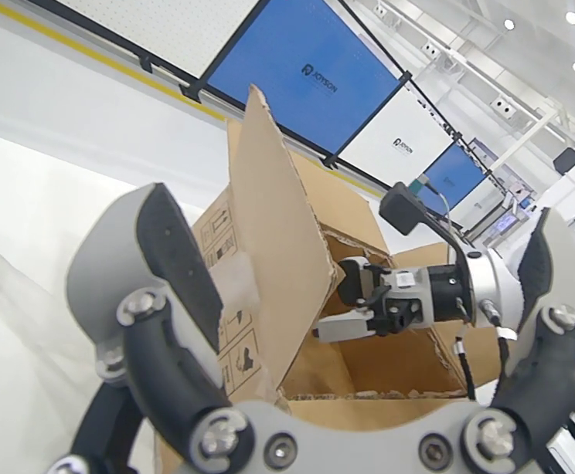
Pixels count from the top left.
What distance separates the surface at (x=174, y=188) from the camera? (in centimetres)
Depth: 174.4 cm.
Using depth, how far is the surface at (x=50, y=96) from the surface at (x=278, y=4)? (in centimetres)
Just about 140.8 cm.
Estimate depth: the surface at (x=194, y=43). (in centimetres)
Around 227.7 cm.
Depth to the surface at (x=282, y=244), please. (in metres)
Estimated at 0.246 m.
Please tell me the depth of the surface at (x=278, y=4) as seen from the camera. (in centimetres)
About 222.4 cm.
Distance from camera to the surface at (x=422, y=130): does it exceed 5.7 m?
no
